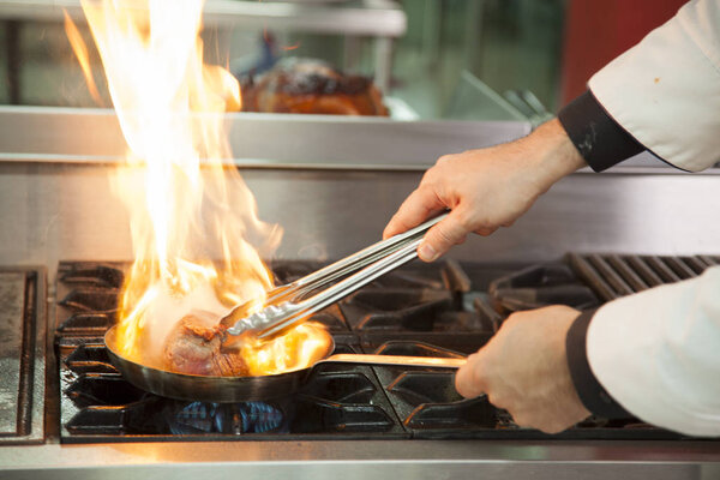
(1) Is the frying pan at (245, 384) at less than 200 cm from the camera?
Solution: Yes
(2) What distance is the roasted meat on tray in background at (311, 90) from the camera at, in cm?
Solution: Its depth is about 244.2 cm.
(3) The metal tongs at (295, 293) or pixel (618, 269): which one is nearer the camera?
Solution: The metal tongs at (295, 293) is closer to the camera.
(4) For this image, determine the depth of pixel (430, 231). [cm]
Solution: The depth is 148.9 cm.
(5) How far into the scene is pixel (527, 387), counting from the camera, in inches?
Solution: Its depth is about 52.0 in.
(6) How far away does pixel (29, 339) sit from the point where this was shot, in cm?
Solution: 156.0 cm or so.
